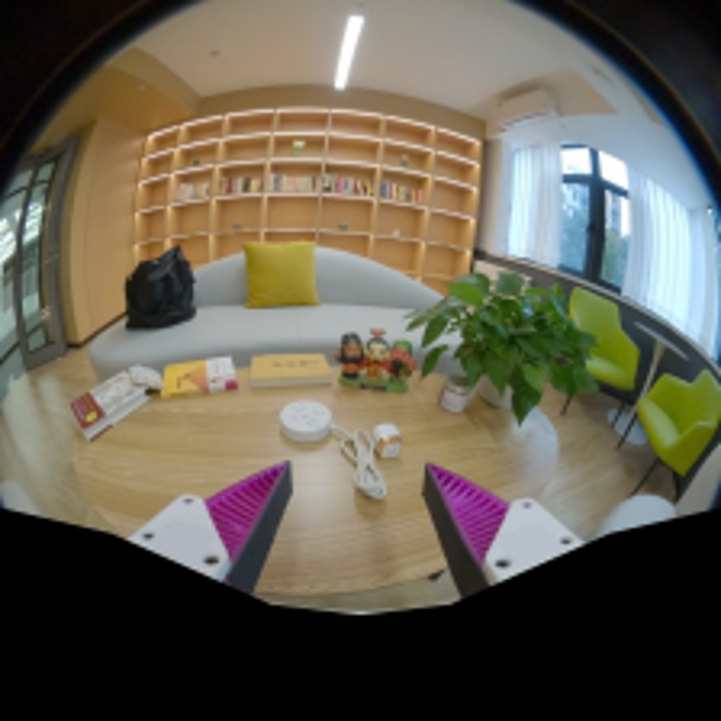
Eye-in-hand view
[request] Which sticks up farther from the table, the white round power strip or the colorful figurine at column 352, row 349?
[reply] the colorful figurine
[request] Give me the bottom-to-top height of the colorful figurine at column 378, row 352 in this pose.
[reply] 117 mm
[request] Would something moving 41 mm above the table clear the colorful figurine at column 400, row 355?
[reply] no
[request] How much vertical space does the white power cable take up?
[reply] 31 mm
